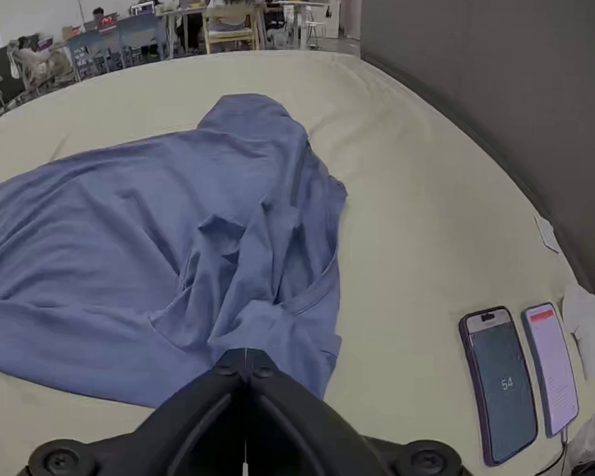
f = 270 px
(1) Compare the depth of the point at column 32, row 374 and the point at column 298, row 108; which is closer to the camera? Format: JSON
Solution: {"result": "point at column 32, row 374"}
(2) Tell me which of the point at column 360, row 75 and the point at column 299, row 310 sits nearer to the lens. Format: JSON
Solution: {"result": "point at column 299, row 310"}
(3) How far away from the viewer does the point at column 47, row 64 sit (cm)? Format: JSON
Solution: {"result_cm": 201.3}
(4) Give the depth of the point at column 303, row 145 relative to the camera. Measure in cm. Format: JSON
Solution: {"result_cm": 41.1}
(5) What's the spatial distance between the point at column 32, row 374 and the point at column 47, row 64 (cm)? Format: JSON
Solution: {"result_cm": 442.1}
(6) Find the distance between the point at column 180, row 118 and the camera. Measure in cm. Format: JSON
Solution: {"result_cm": 50.6}
(7) what is distance between the point at column 303, row 145 and the point at column 360, row 75
Measure in cm. Format: JSON
Solution: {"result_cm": 60.6}
(8) From the point at column 299, row 310, how far is the point at column 180, row 118 (cm)? Format: JSON
Solution: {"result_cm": 48.8}
